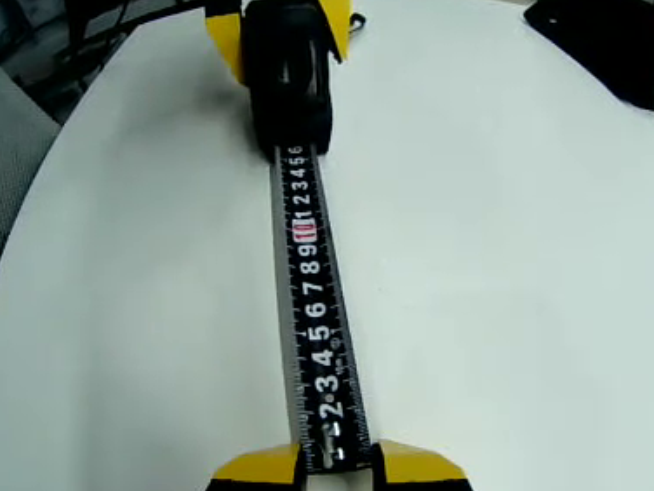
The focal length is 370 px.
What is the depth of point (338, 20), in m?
0.182
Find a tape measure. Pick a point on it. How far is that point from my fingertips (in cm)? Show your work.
Where the fingertips would meet: pixel (340, 441), depth ≈ 12.5 cm
Tape measure: pixel (324, 383), depth ≈ 13.1 cm
Ahead = object depth − fingertip depth = 13.1 − 12.5 = 0.6 cm
Right of the fingertips ≈ -0.6 cm
Down from the fingertips ≈ -2.1 cm
Straight-line distance = √(ahead² + right² + down²) = √(0.6² + (-0.6)² + (-2.1)²) = 2.3 cm
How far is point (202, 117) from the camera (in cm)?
24.0
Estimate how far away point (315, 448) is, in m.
0.116
